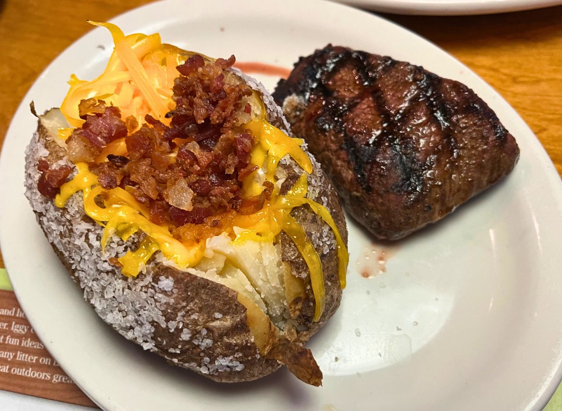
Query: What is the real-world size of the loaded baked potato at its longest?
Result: I make the loaded baked potato about 4.7 inches.
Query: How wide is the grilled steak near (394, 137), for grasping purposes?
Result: Best guess: 2.4 inches.
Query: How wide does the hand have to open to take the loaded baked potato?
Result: Best guess: 3.2 inches.
